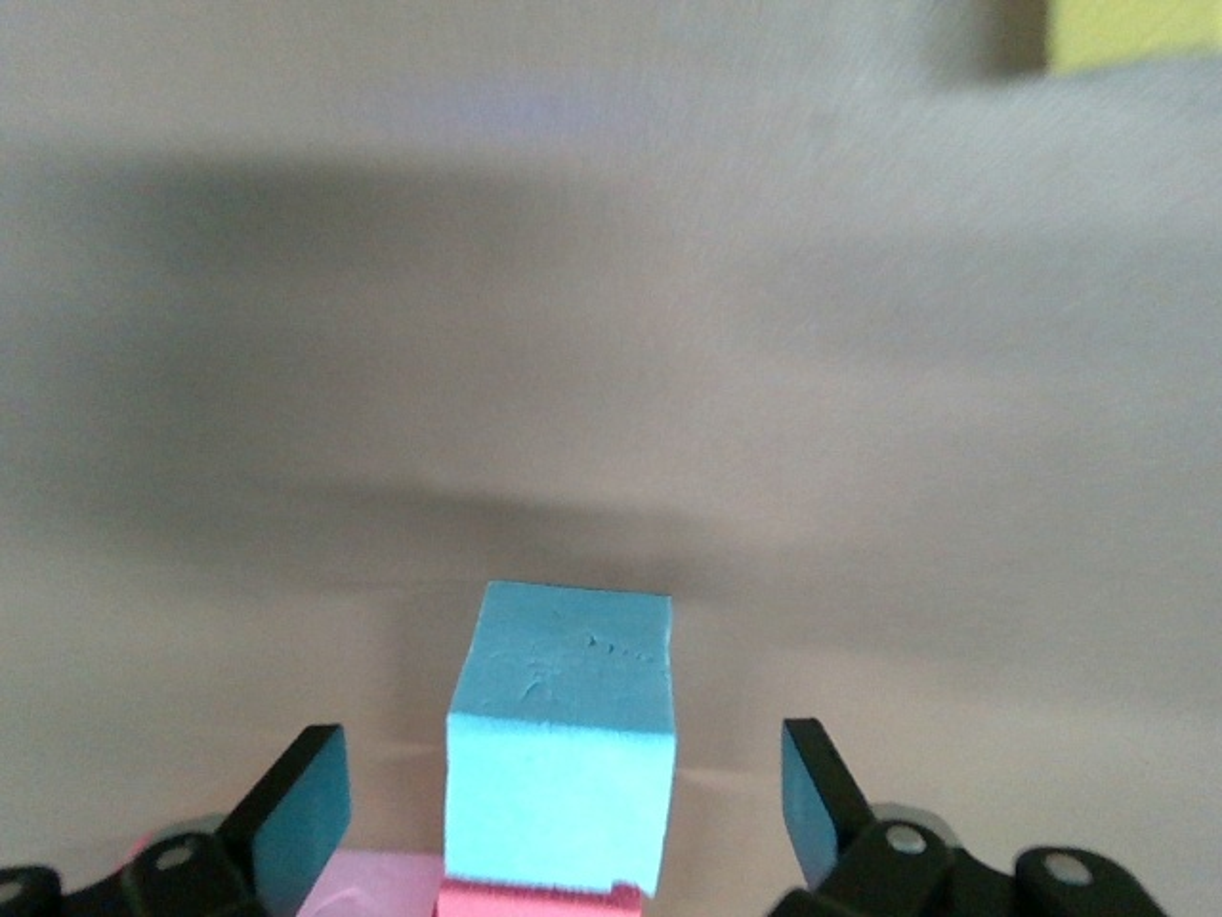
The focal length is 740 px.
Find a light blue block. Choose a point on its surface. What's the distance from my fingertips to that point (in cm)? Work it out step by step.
Where the fingertips would meet: pixel (566, 730), depth ≈ 16.4 cm
Light blue block: pixel (562, 711), depth ≈ 18.5 cm
Ahead = object depth - fingertip depth = 18.5 - 16.4 = 2.1 cm
Right of the fingertips ≈ -0.3 cm
Down from the fingertips ≈ 0.3 cm
Total distance = sqrt(ahead^2 + right^2 + down^2) = sqrt(2.1^2 + (-0.3)^2 + 0.3^2) = 2.1 cm
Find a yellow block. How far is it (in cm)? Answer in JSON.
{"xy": [1093, 33], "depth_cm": 16.7}
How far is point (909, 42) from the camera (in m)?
0.171
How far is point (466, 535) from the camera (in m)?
0.228
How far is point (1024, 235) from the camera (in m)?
0.187
